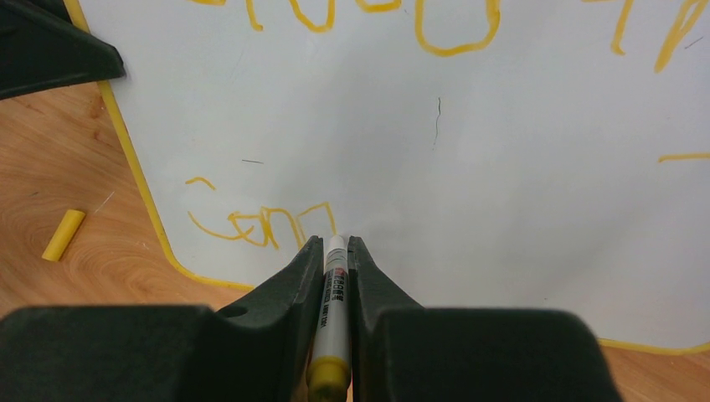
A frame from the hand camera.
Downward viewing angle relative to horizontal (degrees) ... 73°
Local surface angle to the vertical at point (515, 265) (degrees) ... 35°
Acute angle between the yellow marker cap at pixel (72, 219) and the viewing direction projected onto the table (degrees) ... 24°
